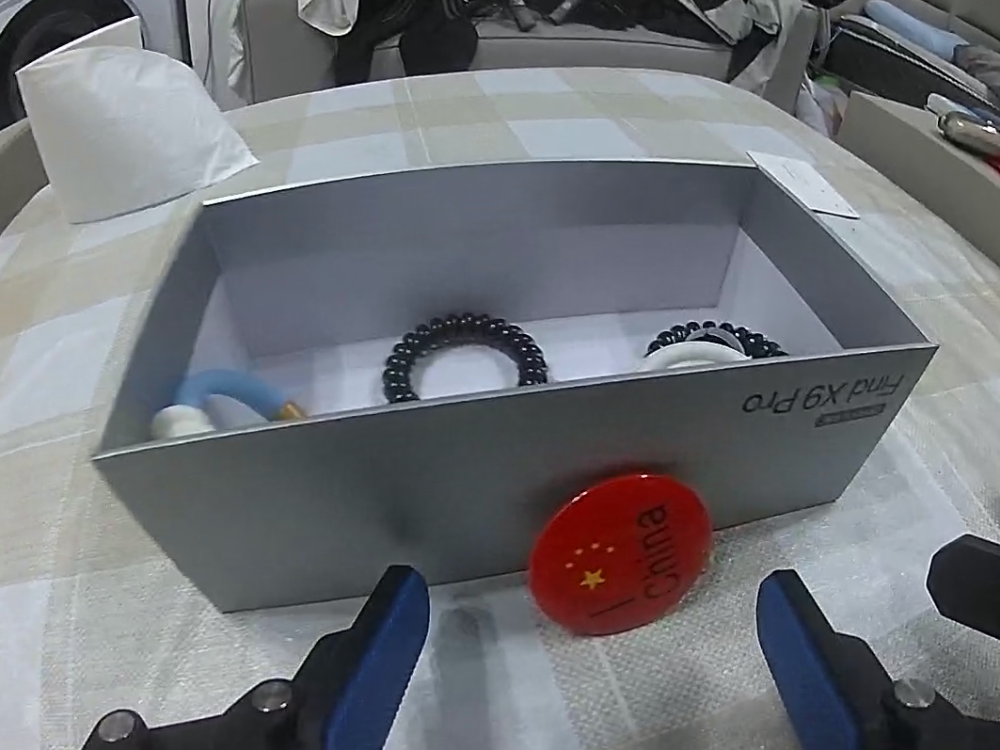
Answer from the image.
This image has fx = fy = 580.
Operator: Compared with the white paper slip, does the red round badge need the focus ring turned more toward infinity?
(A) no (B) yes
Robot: A
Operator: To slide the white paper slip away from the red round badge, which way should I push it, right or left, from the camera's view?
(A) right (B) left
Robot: A
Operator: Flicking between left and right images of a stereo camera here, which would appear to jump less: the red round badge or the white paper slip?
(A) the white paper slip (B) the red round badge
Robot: A
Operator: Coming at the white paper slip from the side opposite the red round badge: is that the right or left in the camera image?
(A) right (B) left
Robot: A
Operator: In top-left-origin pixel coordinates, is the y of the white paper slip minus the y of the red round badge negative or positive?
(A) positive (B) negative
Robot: B
